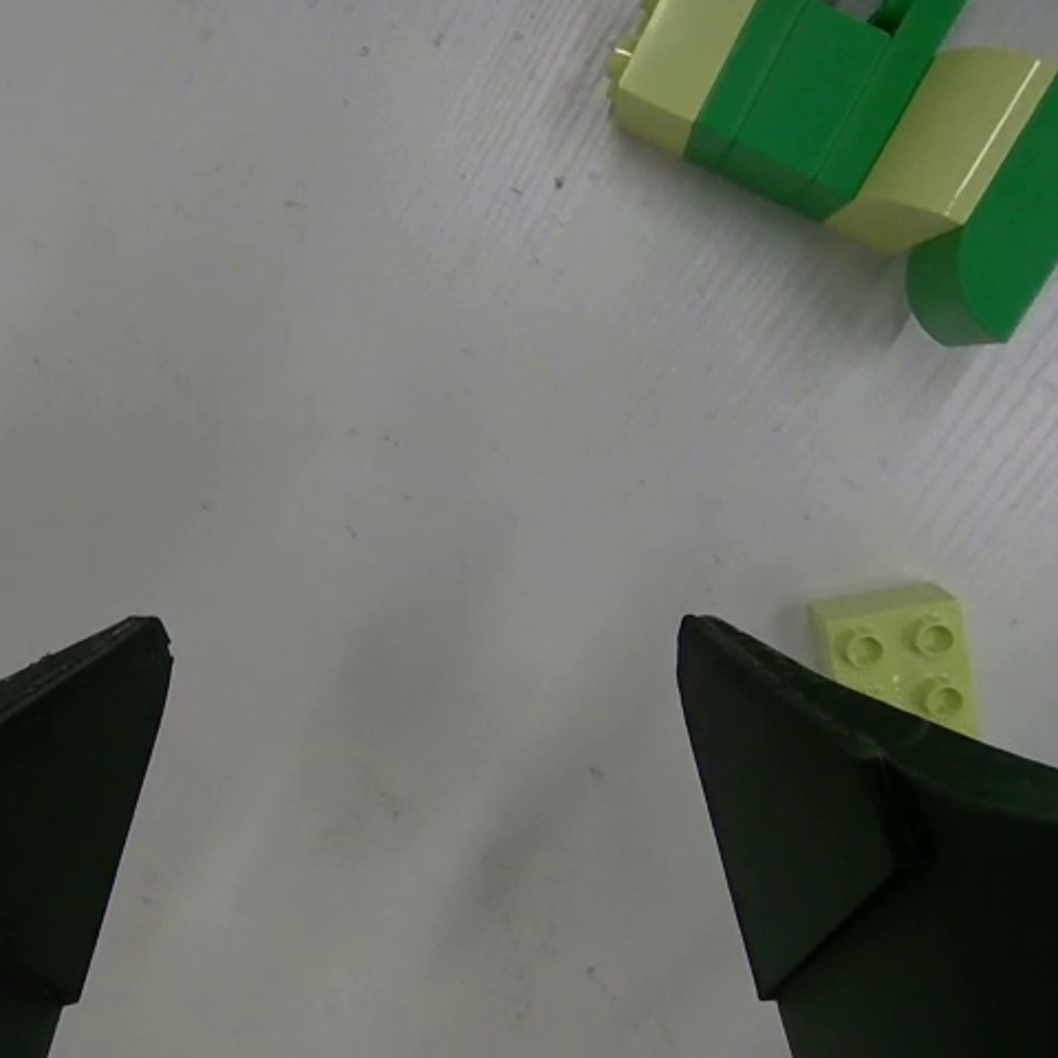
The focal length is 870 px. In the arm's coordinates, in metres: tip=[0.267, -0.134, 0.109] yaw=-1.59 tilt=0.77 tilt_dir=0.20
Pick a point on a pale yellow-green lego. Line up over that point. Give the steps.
Pale yellow-green lego: at (979, 98)
Where the gripper would land: (502, 549)
Offset right in the picture ~ 0.101 m
Offset up in the picture ~ 0.098 m
Picture right, in the arm's axes = (cos(yaw), sin(yaw)) = (cos(-1.59), sin(-1.59)) = (-0.019, -1.000)
Picture up, in the arm's axes = (-sin(yaw), cos(yaw)) = (1.000, -0.019)
Move = offset right * picture right + offset up * picture up = 0.101 * (-0.019, -1.000) + 0.098 * (1.000, -0.019) = (0.096, -0.103) m
New position = tip + move = (0.267, -0.134) + (0.096, -0.103) = (0.363, -0.237) m
Length of the move = sqrt(0.096**2 + (-0.103)**2) = 0.141 m
Lined up before the move (within 0.02 m)? 0.141 >= 0.02, so no
